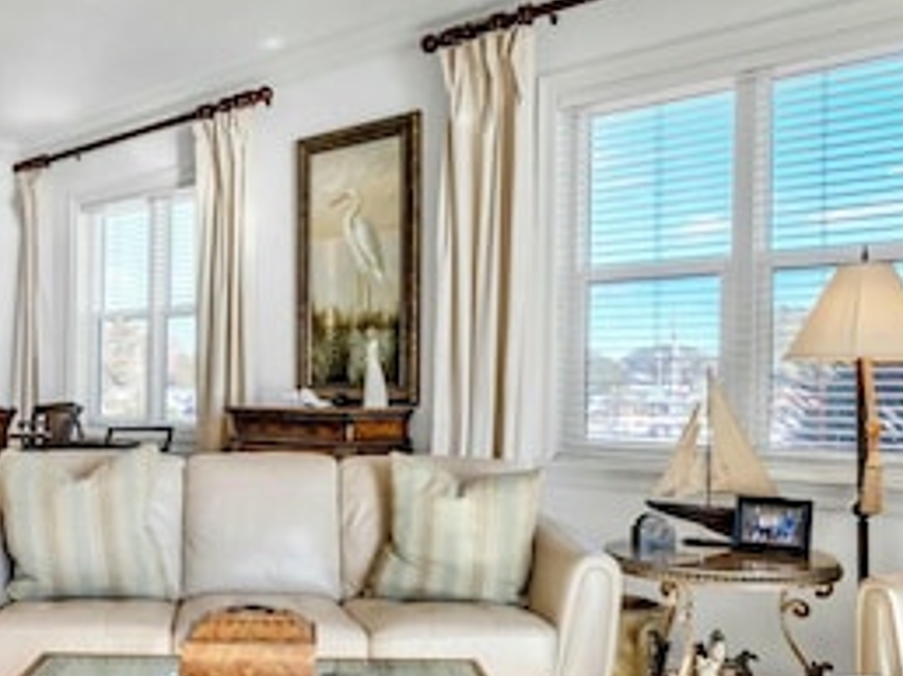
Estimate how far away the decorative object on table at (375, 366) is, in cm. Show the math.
Edge pixels: (372, 331), (372, 410)
Real span ≈ 35.2 cm
Span in the image = 410 - 331 = 79 px
Focal length ≈ 1040 px
Depth = focal length · real span / span in the image = 1040 · 35.2 / 79 = 463.4 cm
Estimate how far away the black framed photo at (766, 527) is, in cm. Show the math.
Edge pixels: (731, 527), (813, 527)
Real span ≈ 24.3 cm
Span in the image = 813 - 731 = 82 px
Depth = focal length · real span / span in the image = 1040 · 24.3 / 82 = 308.2 cm
